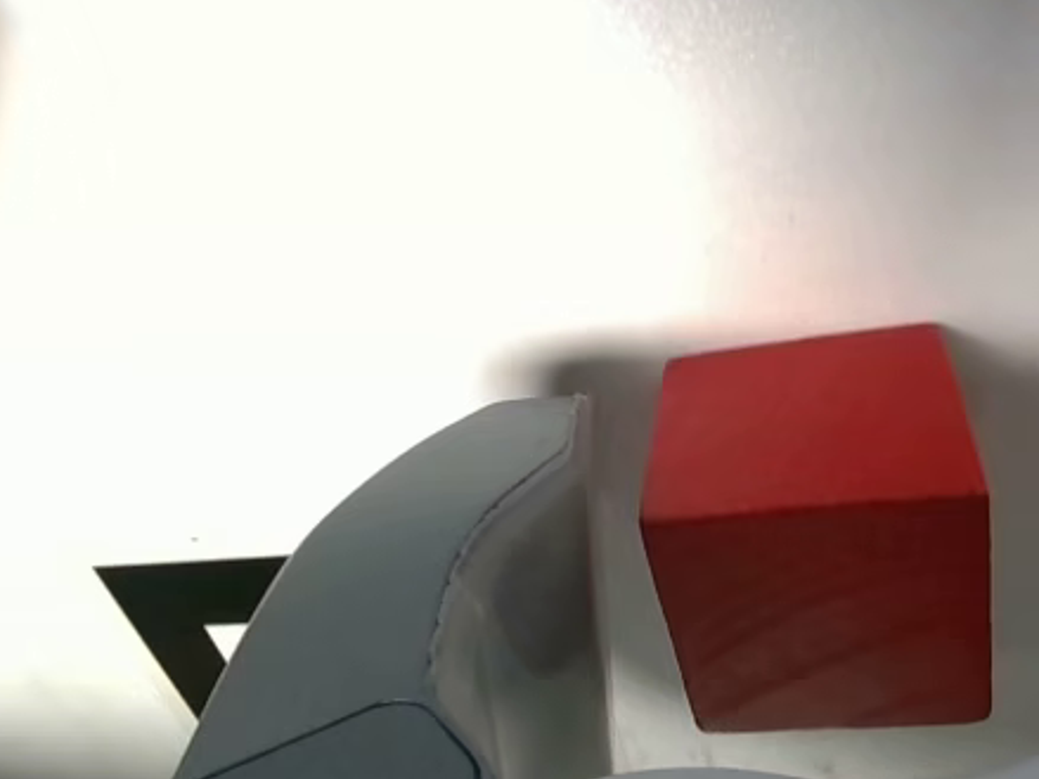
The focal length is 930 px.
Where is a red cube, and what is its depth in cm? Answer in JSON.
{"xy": [815, 526], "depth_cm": 10.5}
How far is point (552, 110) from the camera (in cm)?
12.2
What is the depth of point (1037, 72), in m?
0.110
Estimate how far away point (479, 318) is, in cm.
14.3
